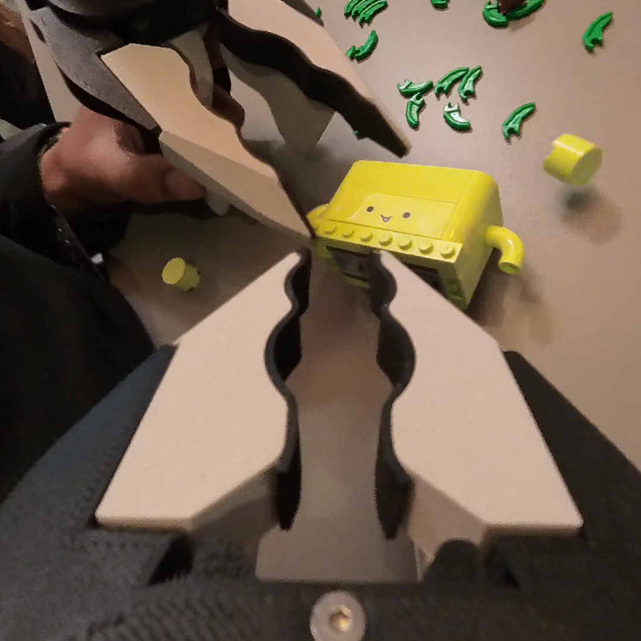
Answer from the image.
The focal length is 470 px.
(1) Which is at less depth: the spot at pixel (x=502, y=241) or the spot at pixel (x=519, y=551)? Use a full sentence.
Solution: Of the spot at pixel (x=502, y=241) and the spot at pixel (x=519, y=551), the camera is closer to the spot at pixel (x=519, y=551).
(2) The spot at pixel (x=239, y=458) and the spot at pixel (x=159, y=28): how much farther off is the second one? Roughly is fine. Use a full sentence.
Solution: The depth offset of the spot at pixel (x=159, y=28) relative to the spot at pixel (x=239, y=458) is 118 mm.
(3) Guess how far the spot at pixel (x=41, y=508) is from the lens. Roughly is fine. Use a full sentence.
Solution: Along the camera's viewing axis, the spot at pixel (x=41, y=508) is 68 mm out.
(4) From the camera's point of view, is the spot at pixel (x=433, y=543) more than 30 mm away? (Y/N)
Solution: Y
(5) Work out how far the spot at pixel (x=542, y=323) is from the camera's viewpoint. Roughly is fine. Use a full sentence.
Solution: From where the picture was taken, the spot at pixel (x=542, y=323) is about 172 mm away.
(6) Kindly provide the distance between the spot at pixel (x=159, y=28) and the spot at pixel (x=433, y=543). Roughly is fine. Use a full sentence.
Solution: The 3D distance between the spot at pixel (x=159, y=28) and the spot at pixel (x=433, y=543) comes to 212 mm.
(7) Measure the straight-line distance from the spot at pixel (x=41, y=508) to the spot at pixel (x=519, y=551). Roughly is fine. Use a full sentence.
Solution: The actual distance between the spot at pixel (x=41, y=508) and the spot at pixel (x=519, y=551) is close to 64 mm.
